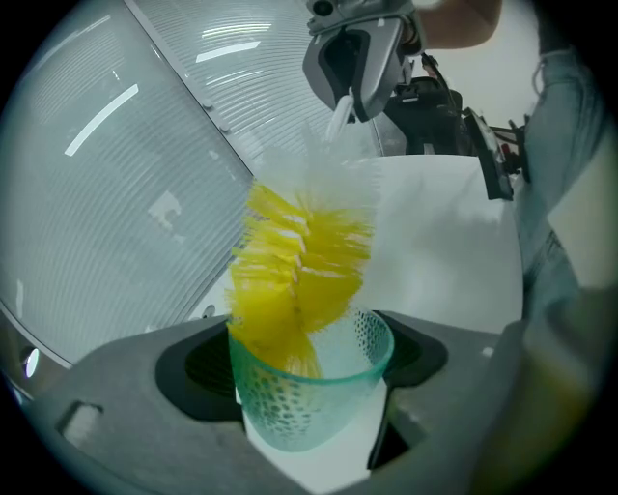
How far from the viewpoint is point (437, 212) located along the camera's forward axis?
21.5 centimetres

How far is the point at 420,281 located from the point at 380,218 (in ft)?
0.483

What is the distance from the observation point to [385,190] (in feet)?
1.047

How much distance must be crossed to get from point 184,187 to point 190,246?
0.606ft

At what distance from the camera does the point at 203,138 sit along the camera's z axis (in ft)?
1.080

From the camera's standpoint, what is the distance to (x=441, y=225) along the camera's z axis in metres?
0.197

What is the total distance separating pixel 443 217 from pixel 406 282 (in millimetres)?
149

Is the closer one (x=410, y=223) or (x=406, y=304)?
(x=406, y=304)

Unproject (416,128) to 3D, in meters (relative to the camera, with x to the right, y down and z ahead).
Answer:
(0.806, -0.889, 0.780)

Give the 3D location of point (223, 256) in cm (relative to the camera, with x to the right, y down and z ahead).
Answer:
(-31.3, 4.4, 47.4)

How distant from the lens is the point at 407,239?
0.711 ft

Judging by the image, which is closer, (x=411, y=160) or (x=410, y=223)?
(x=410, y=223)

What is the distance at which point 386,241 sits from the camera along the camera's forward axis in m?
0.233

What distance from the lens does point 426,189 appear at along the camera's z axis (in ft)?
0.858

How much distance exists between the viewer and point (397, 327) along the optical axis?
0.064m

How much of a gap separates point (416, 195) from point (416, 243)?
132 mm

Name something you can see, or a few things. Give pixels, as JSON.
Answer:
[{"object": "clear green cup", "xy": [311, 392]}, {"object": "brush", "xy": [300, 271]}]

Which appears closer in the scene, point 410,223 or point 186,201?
point 410,223
